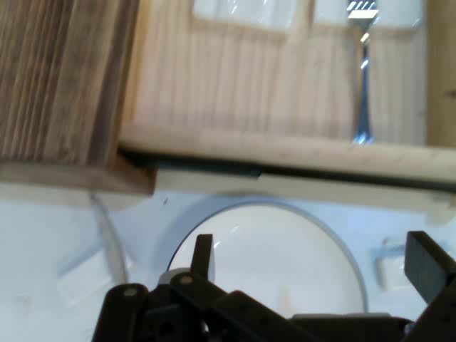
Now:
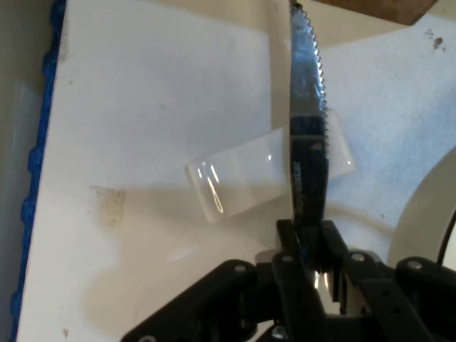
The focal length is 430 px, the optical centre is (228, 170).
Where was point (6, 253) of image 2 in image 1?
out of view
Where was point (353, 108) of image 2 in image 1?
[133, 238]
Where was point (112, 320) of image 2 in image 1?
out of view
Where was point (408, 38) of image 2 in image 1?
[153, 201]
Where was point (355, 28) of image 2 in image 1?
[129, 201]
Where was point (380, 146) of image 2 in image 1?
[147, 253]
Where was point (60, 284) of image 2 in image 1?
out of view
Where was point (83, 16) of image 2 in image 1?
out of view
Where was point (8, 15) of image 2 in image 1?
out of view
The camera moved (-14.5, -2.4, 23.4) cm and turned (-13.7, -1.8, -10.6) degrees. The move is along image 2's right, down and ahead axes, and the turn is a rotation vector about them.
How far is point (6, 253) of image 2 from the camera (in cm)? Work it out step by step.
Match in image 1: out of view, so can't triangulate
Depth by eye ~ 50.7 cm
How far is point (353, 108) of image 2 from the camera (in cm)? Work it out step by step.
Match in image 1: (133, 238)
Lens distortion: small
Without the rotation = (133, 238) rotated by (13.7, 1.8, 10.6) degrees = (146, 118)
Shift in x = 146 - 353 = -207 px
Pixels from centre = 146 - 228 = -82 px
Depth = (focal length * move right - pixels from centre * move ahead) / shift = (430 * (-14.5) - (-82) * 23.4) / (-207) = (-6235 - (-1918.8)) / (-207) = -4316.2 / (-207) = 20.9 cm
